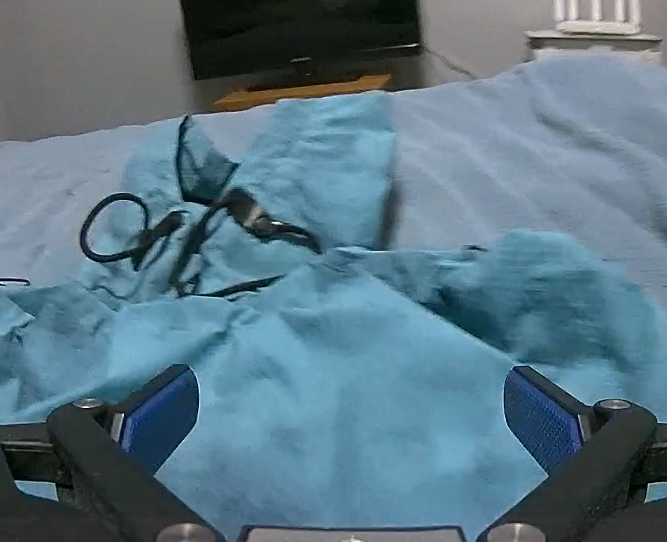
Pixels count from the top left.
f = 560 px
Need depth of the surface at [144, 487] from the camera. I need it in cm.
6.9 cm
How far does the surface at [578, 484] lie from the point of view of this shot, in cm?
6.7 cm
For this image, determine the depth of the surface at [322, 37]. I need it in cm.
158.5 cm
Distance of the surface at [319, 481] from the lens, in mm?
216 mm
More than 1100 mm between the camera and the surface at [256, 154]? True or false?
False
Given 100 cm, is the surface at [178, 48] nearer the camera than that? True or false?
False
